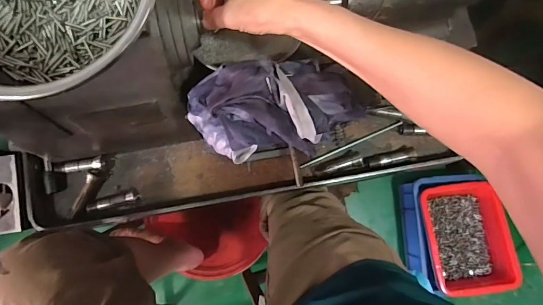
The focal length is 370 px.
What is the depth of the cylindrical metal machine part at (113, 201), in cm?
55.5
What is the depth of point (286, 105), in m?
0.350
